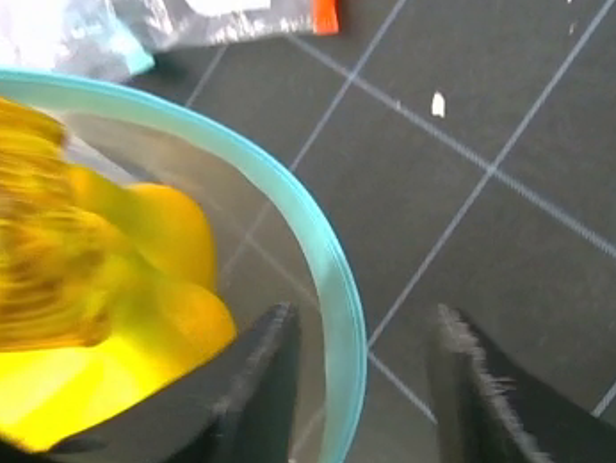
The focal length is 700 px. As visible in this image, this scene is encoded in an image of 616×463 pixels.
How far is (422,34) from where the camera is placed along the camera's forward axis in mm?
362

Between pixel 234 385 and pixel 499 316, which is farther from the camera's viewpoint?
pixel 499 316

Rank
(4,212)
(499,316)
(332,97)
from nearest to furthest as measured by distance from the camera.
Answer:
(4,212) → (499,316) → (332,97)

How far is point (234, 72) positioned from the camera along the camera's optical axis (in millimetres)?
441

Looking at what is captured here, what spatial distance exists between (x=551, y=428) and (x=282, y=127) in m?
0.341

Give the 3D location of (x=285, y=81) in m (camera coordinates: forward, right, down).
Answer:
(0.413, -0.012, -0.088)

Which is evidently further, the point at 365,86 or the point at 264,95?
the point at 264,95

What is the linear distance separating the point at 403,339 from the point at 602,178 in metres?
0.118

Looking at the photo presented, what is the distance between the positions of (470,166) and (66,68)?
0.260 meters

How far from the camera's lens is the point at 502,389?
0.304ft

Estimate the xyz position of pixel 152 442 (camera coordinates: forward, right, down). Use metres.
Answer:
(0.075, -0.016, 0.022)

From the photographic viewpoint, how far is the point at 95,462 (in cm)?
4.1

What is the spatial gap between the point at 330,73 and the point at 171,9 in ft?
0.330

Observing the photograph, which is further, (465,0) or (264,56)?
(264,56)

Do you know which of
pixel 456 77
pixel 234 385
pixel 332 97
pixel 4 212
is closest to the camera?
pixel 234 385

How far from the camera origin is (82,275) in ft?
0.427

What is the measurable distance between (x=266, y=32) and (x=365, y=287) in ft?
0.524

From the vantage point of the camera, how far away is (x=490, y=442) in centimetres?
7.6

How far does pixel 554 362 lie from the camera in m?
0.288

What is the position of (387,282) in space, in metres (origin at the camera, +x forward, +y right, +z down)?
(0.345, 0.040, 0.025)

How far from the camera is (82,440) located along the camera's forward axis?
0.252 feet

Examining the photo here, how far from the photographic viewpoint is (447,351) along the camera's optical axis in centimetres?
11.4

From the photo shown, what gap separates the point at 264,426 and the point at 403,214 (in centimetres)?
26.0
